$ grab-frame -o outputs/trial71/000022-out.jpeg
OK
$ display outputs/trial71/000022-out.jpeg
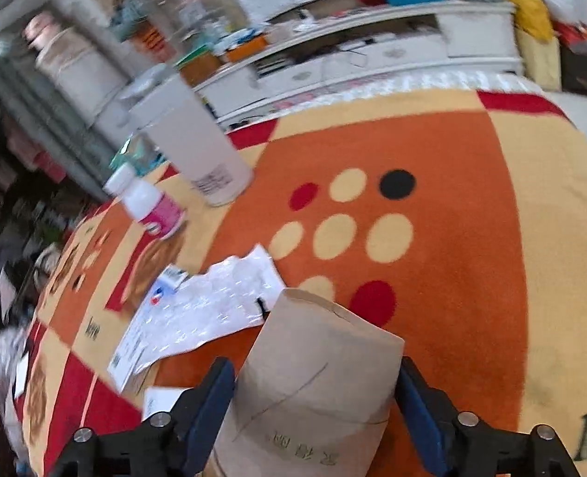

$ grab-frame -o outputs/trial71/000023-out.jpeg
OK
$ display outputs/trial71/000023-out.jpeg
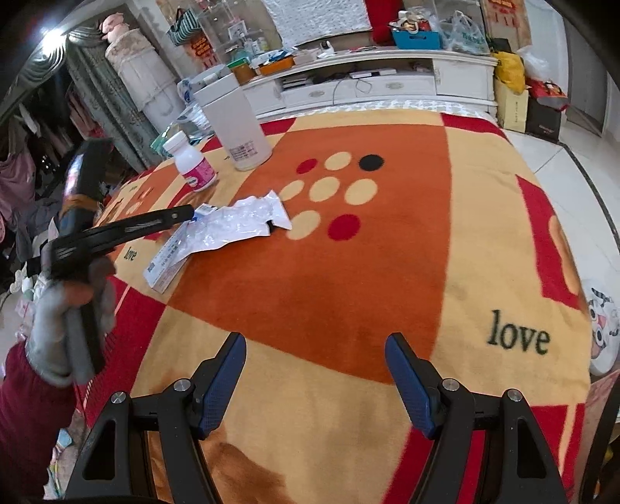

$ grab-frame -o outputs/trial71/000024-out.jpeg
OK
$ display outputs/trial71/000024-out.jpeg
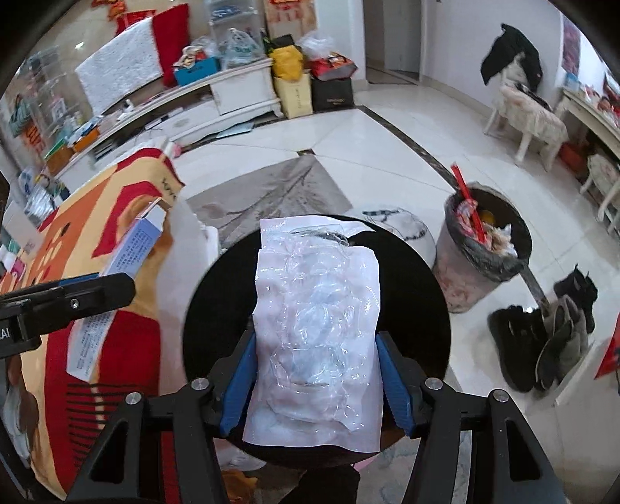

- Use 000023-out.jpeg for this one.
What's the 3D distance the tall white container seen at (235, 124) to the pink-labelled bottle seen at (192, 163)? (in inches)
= 4
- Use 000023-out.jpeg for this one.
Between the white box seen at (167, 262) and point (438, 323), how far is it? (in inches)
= 11
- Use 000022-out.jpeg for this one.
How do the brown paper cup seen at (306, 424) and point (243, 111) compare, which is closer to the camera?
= brown paper cup seen at (306, 424)
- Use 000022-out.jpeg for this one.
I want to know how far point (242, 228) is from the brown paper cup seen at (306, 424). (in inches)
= 8
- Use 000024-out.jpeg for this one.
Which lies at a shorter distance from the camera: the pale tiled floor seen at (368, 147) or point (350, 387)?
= point (350, 387)
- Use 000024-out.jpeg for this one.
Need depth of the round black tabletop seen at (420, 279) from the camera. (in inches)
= 7
